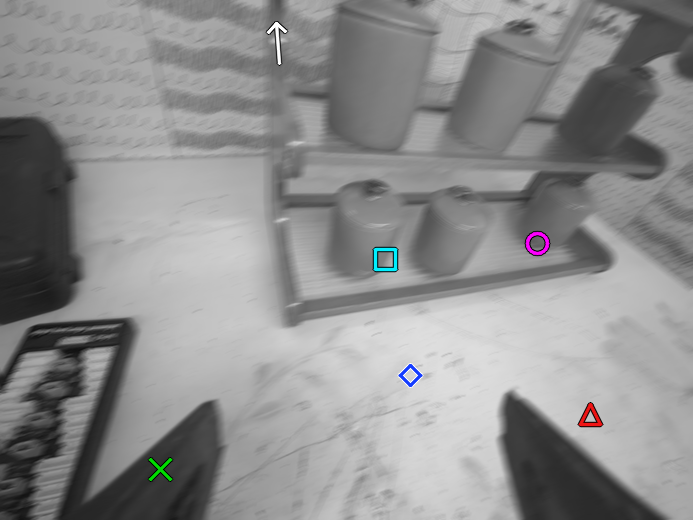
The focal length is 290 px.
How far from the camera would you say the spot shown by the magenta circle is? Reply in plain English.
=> About 46.1 cm.
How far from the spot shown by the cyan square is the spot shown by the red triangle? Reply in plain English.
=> Best guess: 25.9 cm.
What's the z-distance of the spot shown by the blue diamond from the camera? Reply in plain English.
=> The spot shown by the blue diamond sits about 28.8 cm away.
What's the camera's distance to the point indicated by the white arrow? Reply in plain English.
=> Estimated at 24.1 cm.
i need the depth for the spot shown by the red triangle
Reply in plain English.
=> 29.1 cm, roughly.
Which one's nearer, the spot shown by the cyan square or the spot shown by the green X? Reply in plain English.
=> Closer: the spot shown by the green X
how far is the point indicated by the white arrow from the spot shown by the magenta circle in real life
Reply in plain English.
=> 45.8 cm or so.
